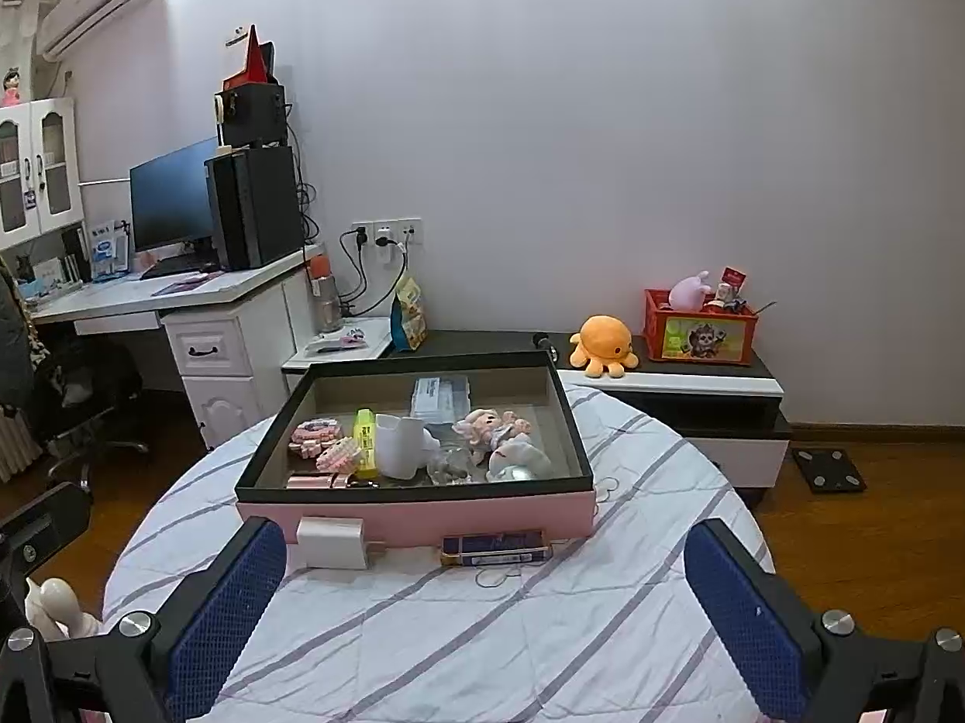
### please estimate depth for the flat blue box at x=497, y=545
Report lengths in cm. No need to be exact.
~34 centimeters

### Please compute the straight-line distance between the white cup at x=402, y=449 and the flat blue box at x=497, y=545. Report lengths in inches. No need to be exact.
~5 inches

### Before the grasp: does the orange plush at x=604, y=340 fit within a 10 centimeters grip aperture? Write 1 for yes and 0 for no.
0

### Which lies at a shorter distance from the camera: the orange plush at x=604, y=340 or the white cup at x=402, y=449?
the white cup

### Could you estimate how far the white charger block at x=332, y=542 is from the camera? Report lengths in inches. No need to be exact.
~13 inches

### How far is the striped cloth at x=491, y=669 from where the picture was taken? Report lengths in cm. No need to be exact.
~26 centimeters

